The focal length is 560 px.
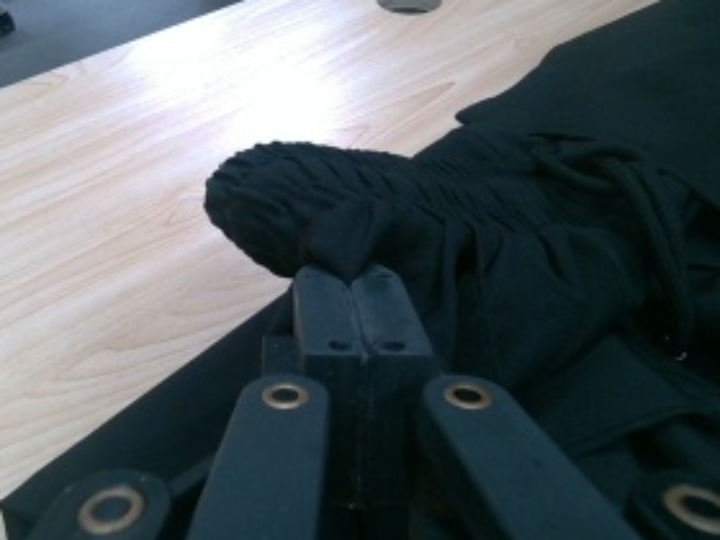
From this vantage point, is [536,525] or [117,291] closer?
[536,525]

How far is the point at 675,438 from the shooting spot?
177 mm

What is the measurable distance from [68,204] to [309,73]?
6.90 inches

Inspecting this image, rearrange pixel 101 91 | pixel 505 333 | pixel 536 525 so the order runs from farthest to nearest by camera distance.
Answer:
pixel 101 91, pixel 505 333, pixel 536 525

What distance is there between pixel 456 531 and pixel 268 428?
0.084 ft

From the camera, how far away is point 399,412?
8.4 cm

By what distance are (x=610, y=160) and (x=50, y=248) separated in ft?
0.780

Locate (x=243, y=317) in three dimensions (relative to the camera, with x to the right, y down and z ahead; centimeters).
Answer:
(-5.0, 2.0, 23.3)

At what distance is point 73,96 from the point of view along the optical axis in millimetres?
338

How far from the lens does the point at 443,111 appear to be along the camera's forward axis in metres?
0.338

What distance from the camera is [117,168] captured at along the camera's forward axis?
292 mm

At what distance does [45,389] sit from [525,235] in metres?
0.184

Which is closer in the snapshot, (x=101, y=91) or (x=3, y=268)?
(x=3, y=268)

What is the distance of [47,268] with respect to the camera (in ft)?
0.800

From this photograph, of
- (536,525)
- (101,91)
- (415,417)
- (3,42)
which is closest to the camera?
(536,525)

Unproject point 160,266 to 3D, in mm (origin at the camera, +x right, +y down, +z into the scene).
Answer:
(-92, -2, 249)

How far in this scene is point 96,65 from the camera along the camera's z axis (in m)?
0.362

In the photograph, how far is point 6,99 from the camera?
0.333 meters

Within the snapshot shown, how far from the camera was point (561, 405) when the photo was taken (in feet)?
0.570

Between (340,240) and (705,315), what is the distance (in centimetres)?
14.6

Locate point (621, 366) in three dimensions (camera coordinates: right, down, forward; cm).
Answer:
(7.9, 3.0, 18.3)

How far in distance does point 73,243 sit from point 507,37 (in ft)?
1.037
